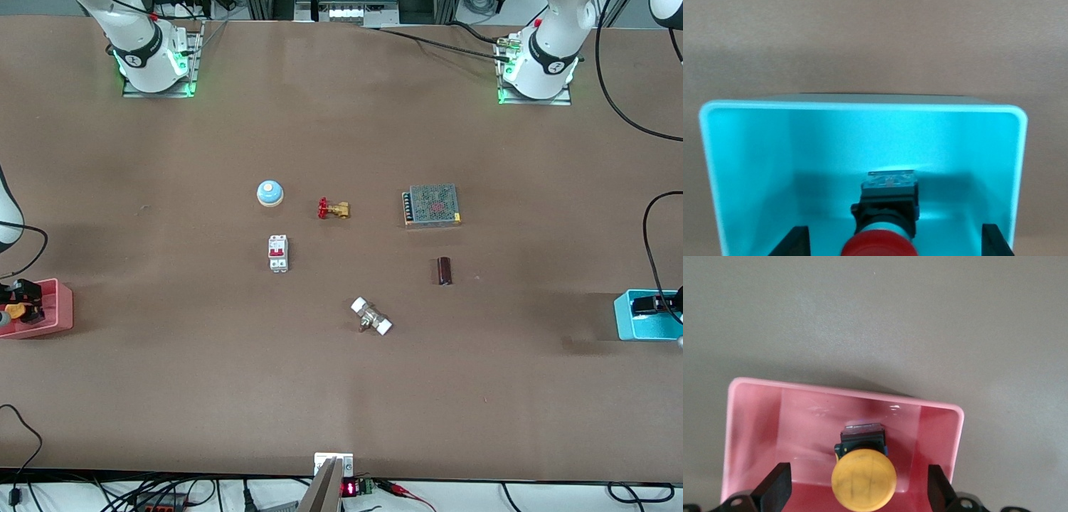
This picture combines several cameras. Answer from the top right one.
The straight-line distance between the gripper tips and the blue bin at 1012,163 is 7.4 cm.
